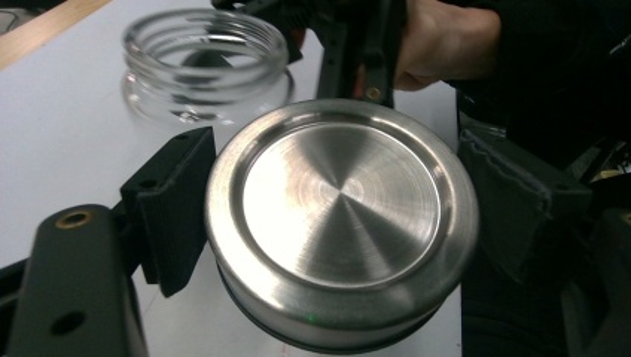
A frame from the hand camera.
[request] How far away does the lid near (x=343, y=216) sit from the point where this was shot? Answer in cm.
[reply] roughly 7.6 cm
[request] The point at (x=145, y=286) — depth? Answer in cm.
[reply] roughly 21.7 cm
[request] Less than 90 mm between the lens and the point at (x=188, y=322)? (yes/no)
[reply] no
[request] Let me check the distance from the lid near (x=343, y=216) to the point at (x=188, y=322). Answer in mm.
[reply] roughly 176 mm
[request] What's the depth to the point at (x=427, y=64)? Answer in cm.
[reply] roughly 19.9 cm
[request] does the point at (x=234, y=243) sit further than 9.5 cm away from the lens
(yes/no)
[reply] no
